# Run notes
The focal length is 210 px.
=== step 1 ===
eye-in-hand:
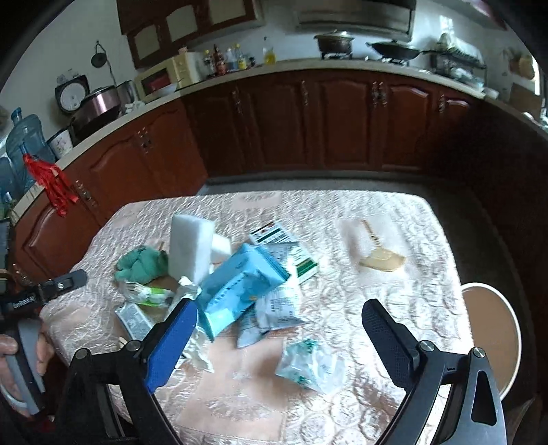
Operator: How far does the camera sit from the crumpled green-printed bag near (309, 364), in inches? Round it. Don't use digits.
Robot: seven inches
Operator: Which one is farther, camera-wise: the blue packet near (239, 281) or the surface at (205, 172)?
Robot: the surface at (205, 172)
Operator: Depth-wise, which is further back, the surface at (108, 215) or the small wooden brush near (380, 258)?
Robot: the surface at (108, 215)
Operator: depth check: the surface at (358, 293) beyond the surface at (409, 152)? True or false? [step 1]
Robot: false
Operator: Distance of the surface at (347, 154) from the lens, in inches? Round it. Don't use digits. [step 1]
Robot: forty-seven inches
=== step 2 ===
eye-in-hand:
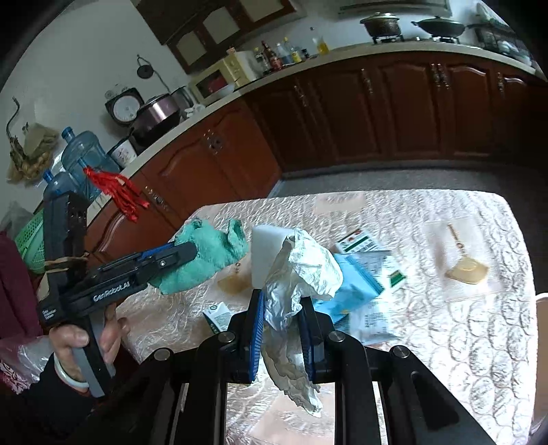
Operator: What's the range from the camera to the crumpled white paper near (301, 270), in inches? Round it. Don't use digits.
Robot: four inches
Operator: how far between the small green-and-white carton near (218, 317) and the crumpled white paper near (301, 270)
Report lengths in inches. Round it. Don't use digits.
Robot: ten inches
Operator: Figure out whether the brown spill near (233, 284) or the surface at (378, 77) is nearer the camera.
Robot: the brown spill near (233, 284)
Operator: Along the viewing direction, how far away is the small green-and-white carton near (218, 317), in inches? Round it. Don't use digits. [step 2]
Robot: twelve inches
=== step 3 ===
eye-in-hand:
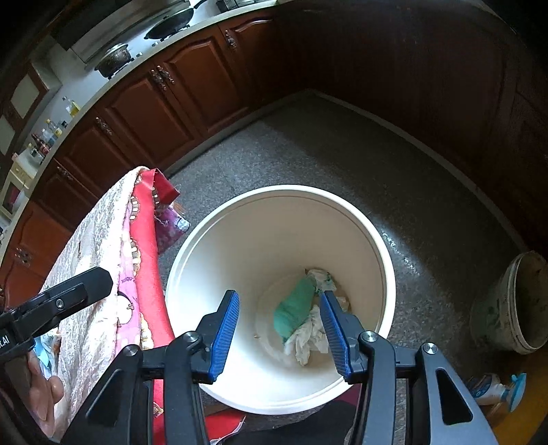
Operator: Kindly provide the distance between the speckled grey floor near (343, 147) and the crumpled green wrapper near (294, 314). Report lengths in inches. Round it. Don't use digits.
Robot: thirty-three inches
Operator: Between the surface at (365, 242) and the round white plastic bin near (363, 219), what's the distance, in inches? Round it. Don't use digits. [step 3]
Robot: one inch
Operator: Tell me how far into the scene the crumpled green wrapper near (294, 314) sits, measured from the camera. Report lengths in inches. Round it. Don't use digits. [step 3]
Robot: sixteen inches
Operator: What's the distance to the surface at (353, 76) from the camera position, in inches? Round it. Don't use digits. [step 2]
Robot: thirty-one inches
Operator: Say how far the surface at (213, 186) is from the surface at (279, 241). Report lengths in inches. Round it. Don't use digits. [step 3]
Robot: thirty-three inches
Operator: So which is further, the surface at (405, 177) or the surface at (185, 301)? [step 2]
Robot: the surface at (405, 177)
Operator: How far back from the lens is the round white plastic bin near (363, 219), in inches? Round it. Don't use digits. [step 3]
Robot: nine inches
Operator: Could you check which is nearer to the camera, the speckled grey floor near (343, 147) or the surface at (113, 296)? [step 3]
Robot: the surface at (113, 296)
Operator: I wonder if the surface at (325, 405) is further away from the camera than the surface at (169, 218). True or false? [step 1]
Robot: false
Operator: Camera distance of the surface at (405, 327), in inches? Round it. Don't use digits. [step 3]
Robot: twenty inches
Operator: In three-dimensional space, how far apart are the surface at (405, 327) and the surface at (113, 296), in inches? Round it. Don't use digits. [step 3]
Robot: twenty-seven inches
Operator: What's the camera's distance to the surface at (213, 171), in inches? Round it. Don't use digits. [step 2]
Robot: thirty-nine inches
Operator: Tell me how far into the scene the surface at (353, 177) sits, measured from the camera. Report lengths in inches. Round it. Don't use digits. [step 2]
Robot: forty-nine inches
